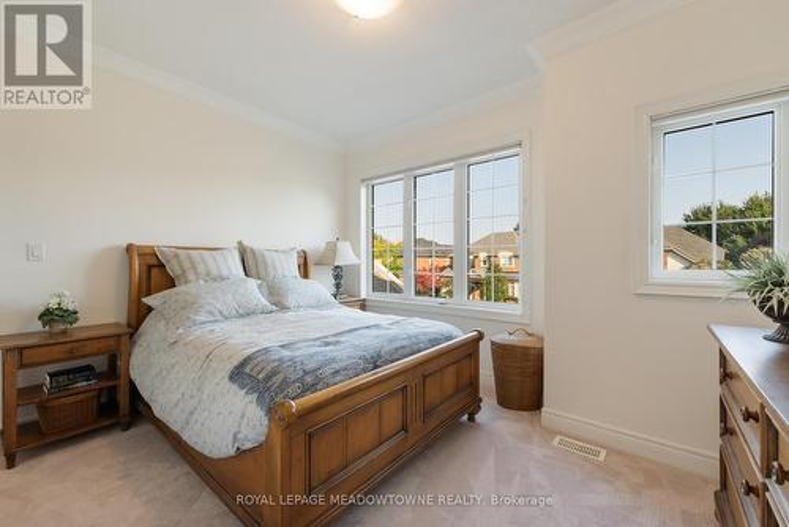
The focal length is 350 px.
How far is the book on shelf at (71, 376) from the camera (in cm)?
217.8
